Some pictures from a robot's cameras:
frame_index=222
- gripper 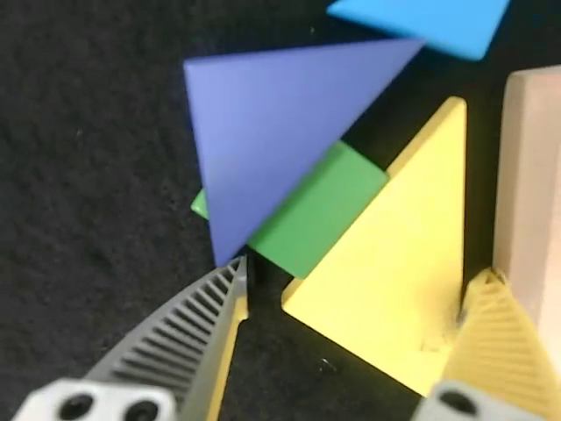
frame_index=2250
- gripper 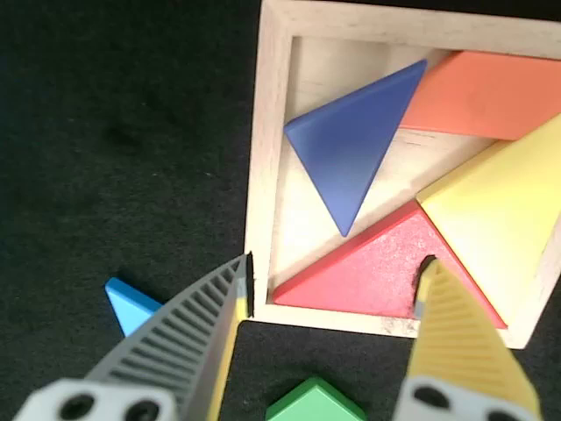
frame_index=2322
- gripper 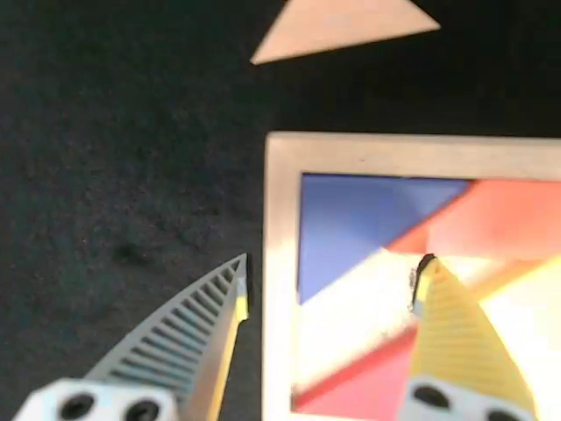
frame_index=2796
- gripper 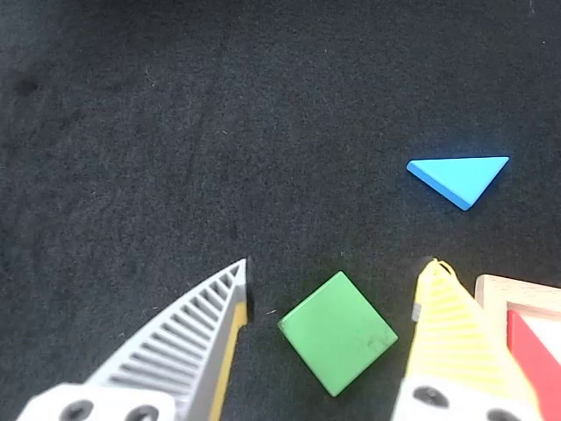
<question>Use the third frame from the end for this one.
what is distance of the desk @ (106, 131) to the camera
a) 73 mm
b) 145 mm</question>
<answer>b)</answer>
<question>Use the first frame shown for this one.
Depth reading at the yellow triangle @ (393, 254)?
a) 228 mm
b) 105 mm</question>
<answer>b)</answer>
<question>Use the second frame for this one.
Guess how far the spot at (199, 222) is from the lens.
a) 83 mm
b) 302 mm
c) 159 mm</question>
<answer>c)</answer>
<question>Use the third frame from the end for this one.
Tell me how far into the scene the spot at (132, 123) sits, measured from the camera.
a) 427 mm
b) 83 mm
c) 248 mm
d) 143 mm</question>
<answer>d)</answer>
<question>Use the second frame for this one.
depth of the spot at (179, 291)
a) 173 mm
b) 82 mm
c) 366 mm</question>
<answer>a)</answer>
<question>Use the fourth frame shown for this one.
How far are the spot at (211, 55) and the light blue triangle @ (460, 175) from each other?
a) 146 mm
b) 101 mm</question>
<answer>a)</answer>
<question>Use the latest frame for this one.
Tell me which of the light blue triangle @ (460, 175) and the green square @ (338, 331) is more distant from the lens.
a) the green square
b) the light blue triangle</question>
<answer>b)</answer>
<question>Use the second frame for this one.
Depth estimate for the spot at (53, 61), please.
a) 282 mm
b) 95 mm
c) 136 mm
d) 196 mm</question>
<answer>c)</answer>
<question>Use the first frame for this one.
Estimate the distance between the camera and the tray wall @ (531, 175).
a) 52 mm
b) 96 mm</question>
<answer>b)</answer>
